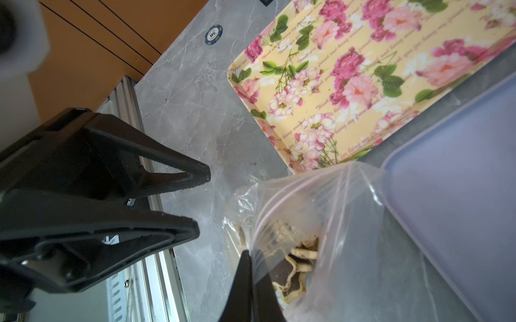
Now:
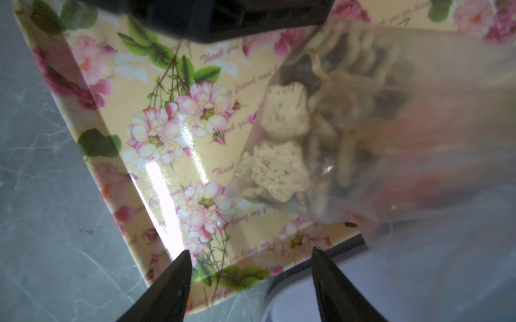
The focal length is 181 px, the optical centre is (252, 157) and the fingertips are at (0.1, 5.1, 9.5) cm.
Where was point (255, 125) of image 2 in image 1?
[337, 75]
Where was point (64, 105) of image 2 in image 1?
[244, 101]
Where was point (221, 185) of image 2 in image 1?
[322, 113]
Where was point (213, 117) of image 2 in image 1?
[309, 82]
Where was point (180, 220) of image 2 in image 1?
[302, 141]
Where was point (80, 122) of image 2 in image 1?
[250, 106]
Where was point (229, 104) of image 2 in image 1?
[316, 73]
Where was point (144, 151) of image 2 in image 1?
[277, 112]
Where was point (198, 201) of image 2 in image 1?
[310, 126]
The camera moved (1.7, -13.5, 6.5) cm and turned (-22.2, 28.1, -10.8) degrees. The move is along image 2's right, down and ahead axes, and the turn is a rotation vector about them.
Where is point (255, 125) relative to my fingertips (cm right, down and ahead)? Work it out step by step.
In image 1: (337, 75)
Lens distortion: small
Corrected for the turn = (337, 75) rotated by (22.2, -28.1, 10.8) degrees = (274, 0)
Disparity in y = 0 − 125 = -125 px
Pixels from centre = 0 − 157 = -157 px
Depth = (focal length × move down − pixels from centre × move ahead) ÷ disparity = (181 × (-13.5) − (-157) × 6.5) ÷ (-125) = (-2443.5 − (-1020.5)) ÷ (-125) = -1423 ÷ (-125) = 11.4 cm
Right of the camera = (x − centre x) × depth ÷ focal length = (255 − 252) × 11.4 ÷ 181 = 0.2 cm
Down from the camera = (y − centre y) × depth ÷ focal length = (125 − 157) × 11.4 ÷ 181 = -2.0 cm
From the fingertips = (right, down, depth) − fingertips = (0.2, -2.0, 11.4) − (0.1, 5.1, 9.5) = (0.1, -7.1, 1.9) cm
Would closing now pinch that exact spot? no
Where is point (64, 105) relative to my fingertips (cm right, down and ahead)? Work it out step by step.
In image 1: (244, 101)
Lens distortion: small
Corrected for the turn = (244, 101) rotated by (22.2, -28.1, 10.8) degrees = (153, -24)
Disparity in y = -24 − 105 = -129 px
Pixels from centre = -24 − 157 = -181 px
Depth = (focal length × move down − pixels from centre × move ahead) ÷ disparity = (181 × (-13.5) − (-181) × 6.5) ÷ (-129) = (-2443.5 − (-1176.5)) ÷ (-129) = -1267 ÷ (-129) = 9.8 cm
Right of the camera ≈ -10.2 cm
Down from the camera ≈ -2.6 cm
From the fingertips = (right, down, depth) − fingertips = (-10.2, -2.6, 9.8) − (0.1, 5.1, 9.5) = (-10.3, -7.7, 0.3) cm
Would closing now pinch that exact spot? no
